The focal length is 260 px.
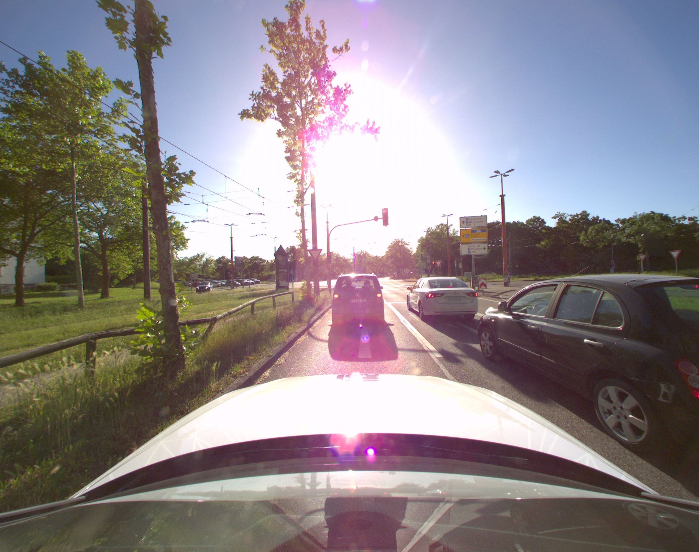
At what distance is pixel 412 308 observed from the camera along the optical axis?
458 inches

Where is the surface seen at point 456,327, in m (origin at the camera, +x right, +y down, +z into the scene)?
(2.92, 1.49, 7.46)

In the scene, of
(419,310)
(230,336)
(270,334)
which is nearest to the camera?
(230,336)

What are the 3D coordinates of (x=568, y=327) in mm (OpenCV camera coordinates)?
(2426, 590, 2960)

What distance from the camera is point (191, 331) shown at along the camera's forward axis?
12.5 ft

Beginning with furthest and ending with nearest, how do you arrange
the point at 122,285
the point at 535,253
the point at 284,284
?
1. the point at 535,253
2. the point at 122,285
3. the point at 284,284

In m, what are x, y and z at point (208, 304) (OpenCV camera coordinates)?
(-9.00, 1.81, 16.15)

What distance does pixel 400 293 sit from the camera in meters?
22.1

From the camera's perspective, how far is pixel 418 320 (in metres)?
8.90

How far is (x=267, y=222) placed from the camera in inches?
866

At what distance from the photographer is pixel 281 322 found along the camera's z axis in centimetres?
752

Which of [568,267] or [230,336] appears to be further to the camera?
[568,267]

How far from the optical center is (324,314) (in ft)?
34.4

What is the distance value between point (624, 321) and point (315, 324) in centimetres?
714

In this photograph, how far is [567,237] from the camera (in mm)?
61351

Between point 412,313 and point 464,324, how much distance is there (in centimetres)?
254

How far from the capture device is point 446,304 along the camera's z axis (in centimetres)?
811

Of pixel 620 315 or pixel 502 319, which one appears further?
pixel 502 319

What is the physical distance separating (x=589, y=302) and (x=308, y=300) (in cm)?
1059

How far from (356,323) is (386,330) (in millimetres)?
1349

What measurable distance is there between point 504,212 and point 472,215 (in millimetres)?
9618

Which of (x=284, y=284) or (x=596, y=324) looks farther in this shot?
(x=284, y=284)

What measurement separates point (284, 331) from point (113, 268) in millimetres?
38121
